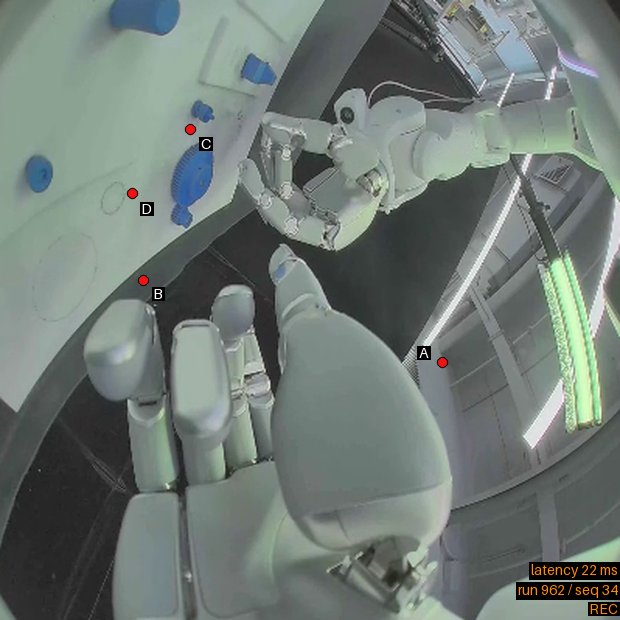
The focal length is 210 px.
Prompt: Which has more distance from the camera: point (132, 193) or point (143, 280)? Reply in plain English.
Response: That's point (143, 280).

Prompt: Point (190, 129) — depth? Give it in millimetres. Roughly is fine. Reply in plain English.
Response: The camera is 157 millimetres from point (190, 129).

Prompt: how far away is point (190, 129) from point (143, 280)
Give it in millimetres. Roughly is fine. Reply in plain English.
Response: That's roughly 157 millimetres.

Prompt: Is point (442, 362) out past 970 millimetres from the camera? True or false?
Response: true

